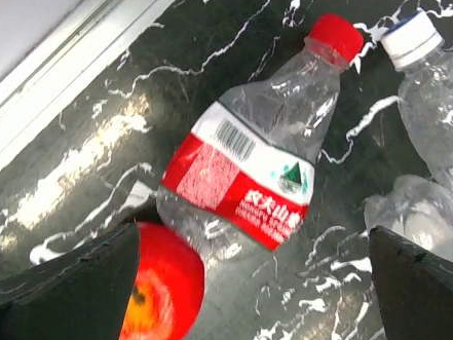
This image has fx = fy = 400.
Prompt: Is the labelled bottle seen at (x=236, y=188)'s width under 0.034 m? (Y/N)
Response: N

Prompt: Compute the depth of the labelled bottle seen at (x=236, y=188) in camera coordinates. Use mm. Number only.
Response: 247

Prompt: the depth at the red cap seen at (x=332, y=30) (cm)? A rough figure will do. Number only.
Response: 23

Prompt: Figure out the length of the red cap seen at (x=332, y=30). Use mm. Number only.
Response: 31

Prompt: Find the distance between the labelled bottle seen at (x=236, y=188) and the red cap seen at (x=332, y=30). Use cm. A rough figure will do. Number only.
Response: 11

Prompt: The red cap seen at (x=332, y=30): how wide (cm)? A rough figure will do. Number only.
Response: 2

